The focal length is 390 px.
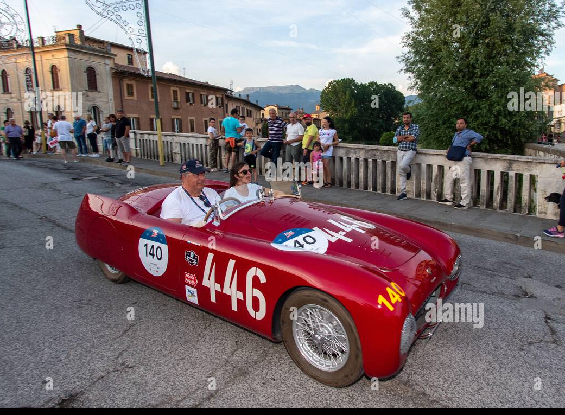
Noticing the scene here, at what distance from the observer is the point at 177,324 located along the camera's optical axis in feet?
11.5

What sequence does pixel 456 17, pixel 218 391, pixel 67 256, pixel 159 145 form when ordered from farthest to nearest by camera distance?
pixel 456 17 → pixel 159 145 → pixel 67 256 → pixel 218 391

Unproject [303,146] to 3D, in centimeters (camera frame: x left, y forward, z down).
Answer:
(-57, 1026, -163)

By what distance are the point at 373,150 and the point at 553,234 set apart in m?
4.43

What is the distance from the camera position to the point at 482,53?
1637 cm

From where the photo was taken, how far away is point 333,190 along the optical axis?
9599mm

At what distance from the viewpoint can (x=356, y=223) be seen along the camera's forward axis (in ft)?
11.8

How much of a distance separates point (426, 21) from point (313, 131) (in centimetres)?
1212

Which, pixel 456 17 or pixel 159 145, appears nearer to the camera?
pixel 159 145

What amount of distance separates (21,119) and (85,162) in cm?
3012

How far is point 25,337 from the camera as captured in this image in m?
3.30

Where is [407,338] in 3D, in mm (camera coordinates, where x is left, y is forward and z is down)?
(-765, 2365, 803)

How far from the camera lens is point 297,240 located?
10.1ft

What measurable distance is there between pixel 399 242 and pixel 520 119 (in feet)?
54.0

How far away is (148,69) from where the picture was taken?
13797 mm

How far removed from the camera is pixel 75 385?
8.82 ft

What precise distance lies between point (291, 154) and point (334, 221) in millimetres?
7059

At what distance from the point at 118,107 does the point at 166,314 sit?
41.0 m

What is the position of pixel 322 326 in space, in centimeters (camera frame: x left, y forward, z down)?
(-27, 259, 79)

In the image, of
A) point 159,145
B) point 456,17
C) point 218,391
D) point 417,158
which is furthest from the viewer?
point 456,17

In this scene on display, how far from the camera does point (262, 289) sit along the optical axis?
2.77 metres

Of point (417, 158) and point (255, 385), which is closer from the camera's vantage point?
point (255, 385)
